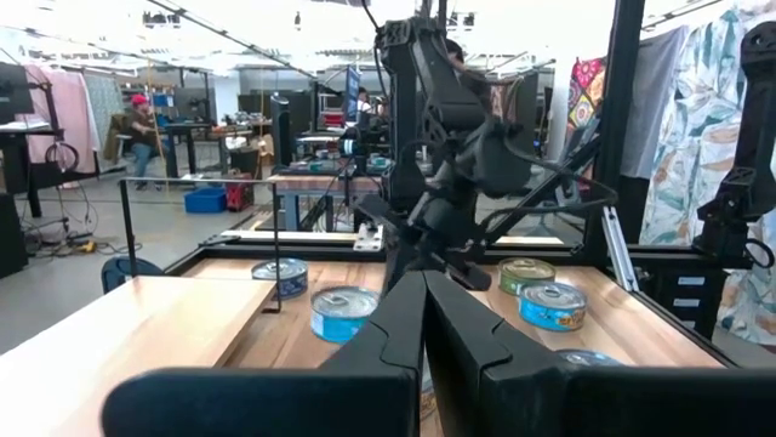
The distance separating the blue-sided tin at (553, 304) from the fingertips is 44 cm.
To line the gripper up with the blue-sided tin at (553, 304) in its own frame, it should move 20 cm right and 21 cm down.
